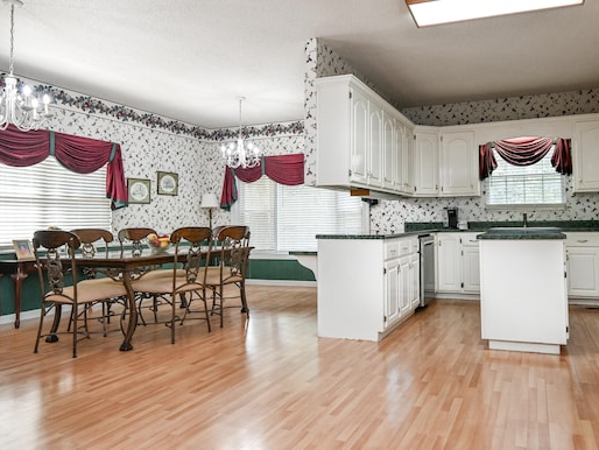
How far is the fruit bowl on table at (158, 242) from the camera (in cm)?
430.1
